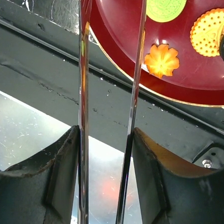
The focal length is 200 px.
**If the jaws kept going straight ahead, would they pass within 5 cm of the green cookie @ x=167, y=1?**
no

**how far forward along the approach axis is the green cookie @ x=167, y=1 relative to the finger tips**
Approx. 13.5 cm.

